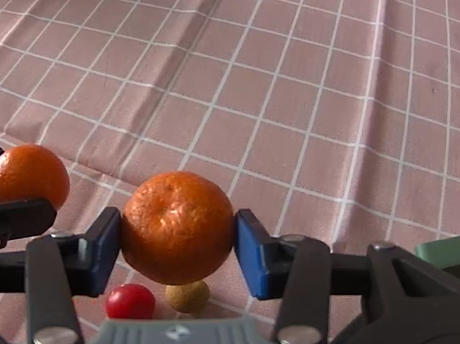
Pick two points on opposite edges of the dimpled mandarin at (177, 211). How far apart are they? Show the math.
Real size ~ 3.7 cm
Opposite edges: (177, 171), (177, 283)
Size in pixels = 283 - 171 = 112 px
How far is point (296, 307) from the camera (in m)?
0.066
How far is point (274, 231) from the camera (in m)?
0.256
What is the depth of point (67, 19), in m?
0.396
